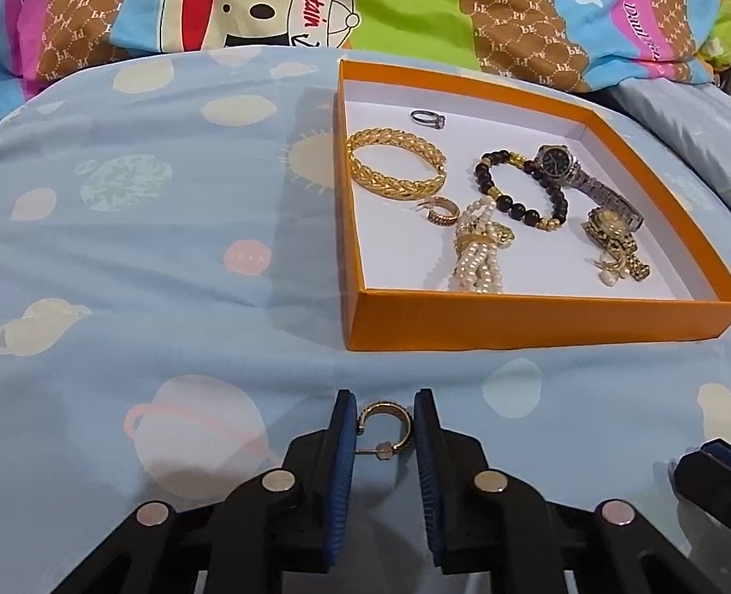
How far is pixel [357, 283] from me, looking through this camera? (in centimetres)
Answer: 12.2cm
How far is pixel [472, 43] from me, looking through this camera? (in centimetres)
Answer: 40.8cm
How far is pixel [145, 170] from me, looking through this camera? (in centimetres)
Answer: 19.2cm
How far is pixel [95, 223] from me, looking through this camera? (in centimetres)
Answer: 16.3cm
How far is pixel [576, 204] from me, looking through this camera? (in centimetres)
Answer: 23.1cm
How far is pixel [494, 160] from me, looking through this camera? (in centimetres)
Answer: 23.8cm
